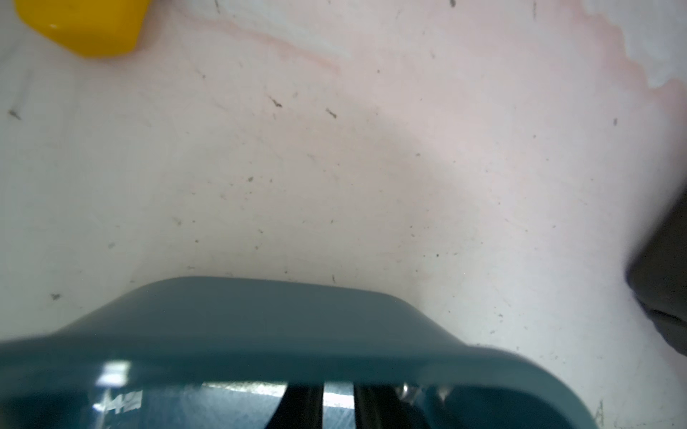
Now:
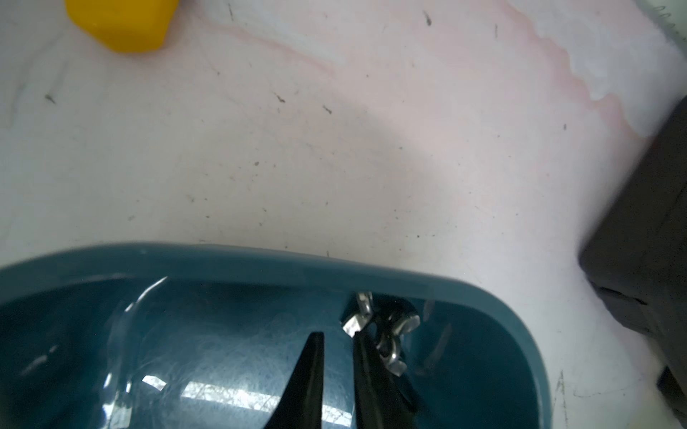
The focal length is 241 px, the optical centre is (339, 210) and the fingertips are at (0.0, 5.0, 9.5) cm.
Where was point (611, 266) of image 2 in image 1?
[671, 290]
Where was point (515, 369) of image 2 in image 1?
out of view
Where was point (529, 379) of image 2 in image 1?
out of view
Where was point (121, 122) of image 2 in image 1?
[95, 138]
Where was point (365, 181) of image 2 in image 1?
[376, 195]
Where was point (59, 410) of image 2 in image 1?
out of view
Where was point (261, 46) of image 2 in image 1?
[253, 42]
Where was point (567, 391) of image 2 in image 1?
[606, 423]
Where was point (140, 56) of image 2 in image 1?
[113, 60]
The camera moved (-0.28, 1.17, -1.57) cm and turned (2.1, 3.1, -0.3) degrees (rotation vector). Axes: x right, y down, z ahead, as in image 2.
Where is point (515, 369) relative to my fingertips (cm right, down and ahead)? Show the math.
In image 1: out of view, so can't triangulate
Depth: about 7.8 cm
Right of the camera: about 5.8 cm
Down from the camera: about 4.9 cm
Offset = (right, down, depth) - fingertips = (5.8, 4.9, 7.8) - (0.0, 5.0, 9.5) = (5.8, -0.1, -1.7) cm
Between the fingers? no
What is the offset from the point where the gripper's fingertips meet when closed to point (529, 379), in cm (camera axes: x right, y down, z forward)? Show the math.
In image 1: out of view, so can't triangulate
Depth: about 7.6 cm
Right of the camera: about 6.0 cm
Down from the camera: about 5.0 cm
Offset = (right, down, depth) - fingertips = (6.0, 5.0, 7.6) - (0.0, 5.0, 9.5) = (6.0, 0.0, -1.9) cm
Between the fingers? no
